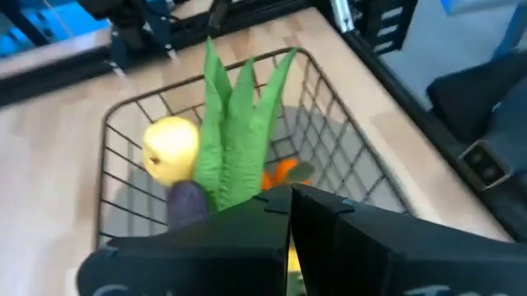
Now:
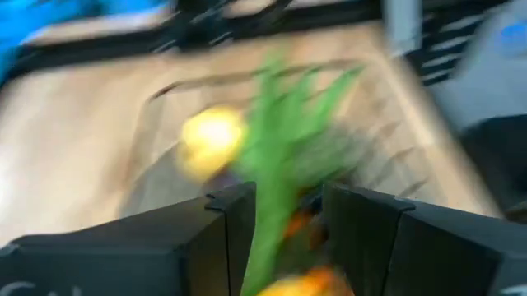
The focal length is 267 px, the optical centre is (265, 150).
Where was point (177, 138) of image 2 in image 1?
[141, 151]
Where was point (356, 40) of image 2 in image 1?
[300, 25]
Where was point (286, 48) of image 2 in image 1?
[235, 45]
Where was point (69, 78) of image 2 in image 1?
[22, 113]
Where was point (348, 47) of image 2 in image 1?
[293, 33]
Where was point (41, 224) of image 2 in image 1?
[20, 263]
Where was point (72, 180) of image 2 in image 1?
[45, 213]
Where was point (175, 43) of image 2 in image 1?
[124, 60]
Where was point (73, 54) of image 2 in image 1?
[21, 88]
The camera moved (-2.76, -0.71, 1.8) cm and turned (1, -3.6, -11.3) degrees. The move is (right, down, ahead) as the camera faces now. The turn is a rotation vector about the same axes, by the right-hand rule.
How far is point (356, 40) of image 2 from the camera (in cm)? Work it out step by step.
In image 1: (300, 25)
Lens distortion: small
With the camera's turn undone = (300, 25) rotated by (-1, 3.6, 11.3) degrees = (340, 40)
Disparity in x = 340 - 356 = -16 px
Pixels from centre = 340 - 265 = 75 px
Depth = (focal length · move right - pixels from centre · move ahead) / disparity = (267 · (-2.76) - 75 · 1.8) / (-16) = (-736.92 - 135) / (-16) = -871.92 / (-16) = 54.5 cm
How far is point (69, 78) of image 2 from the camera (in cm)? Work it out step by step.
In image 1: (22, 113)
Lens distortion: small
With the camera's turn undone = (22, 113) rotated by (-1, 3.6, 11.3) degrees = (62, 77)
Disparity in x = 62 - 69 = -7 px, too small to triangulate
Depth by eye ≈ 57.8 cm
